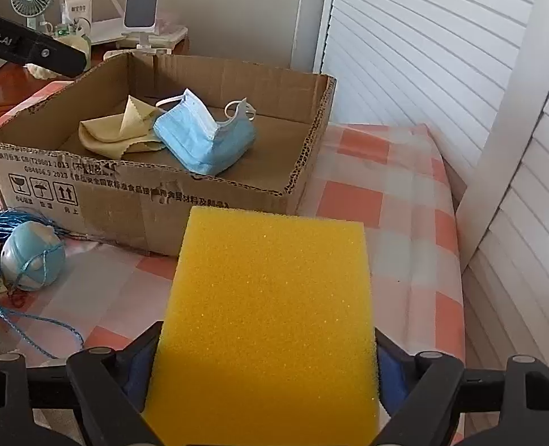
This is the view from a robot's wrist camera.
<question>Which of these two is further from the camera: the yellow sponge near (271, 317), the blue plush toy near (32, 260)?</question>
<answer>blue plush toy</answer>
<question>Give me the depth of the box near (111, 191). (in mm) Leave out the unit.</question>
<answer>275</answer>
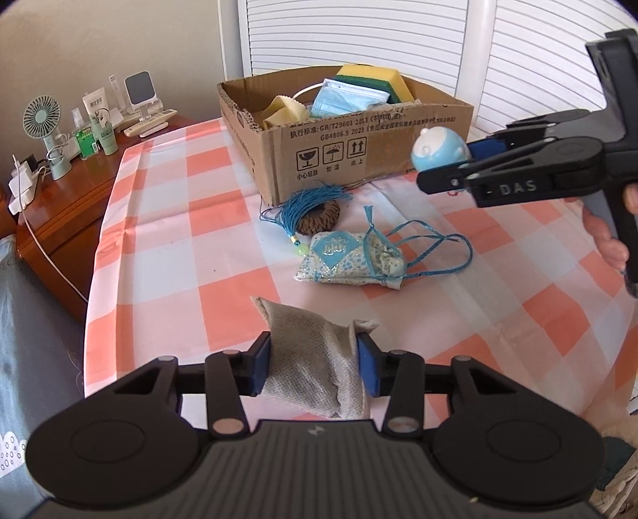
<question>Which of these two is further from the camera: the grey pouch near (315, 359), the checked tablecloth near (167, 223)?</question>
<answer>checked tablecloth</answer>
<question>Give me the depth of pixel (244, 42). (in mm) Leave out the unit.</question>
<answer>768</answer>
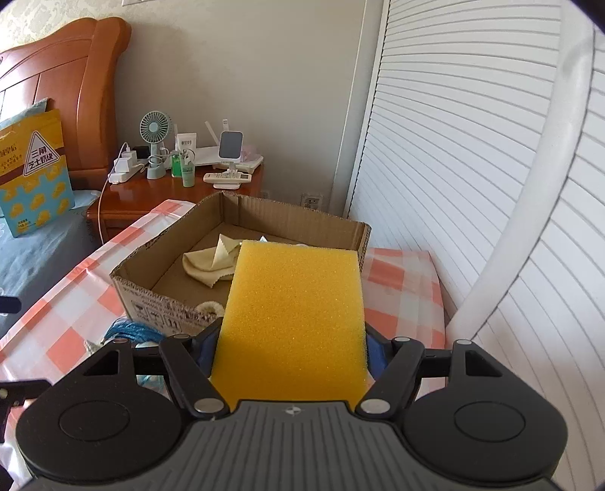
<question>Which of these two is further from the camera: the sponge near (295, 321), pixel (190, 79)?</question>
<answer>pixel (190, 79)</answer>
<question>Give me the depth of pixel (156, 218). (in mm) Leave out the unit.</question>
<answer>495</answer>
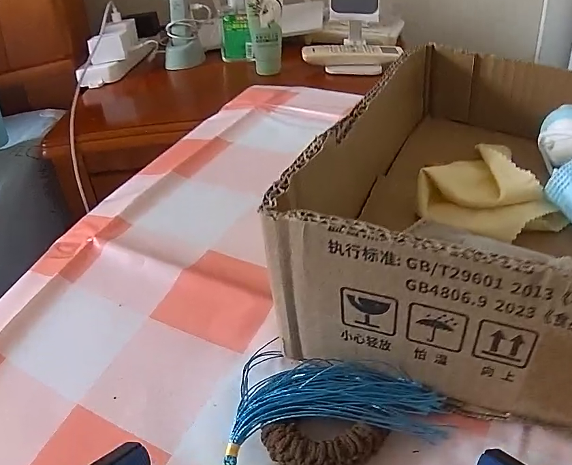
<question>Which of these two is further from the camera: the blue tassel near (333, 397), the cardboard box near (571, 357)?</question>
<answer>blue tassel</answer>
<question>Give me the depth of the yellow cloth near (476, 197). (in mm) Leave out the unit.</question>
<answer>245</answer>
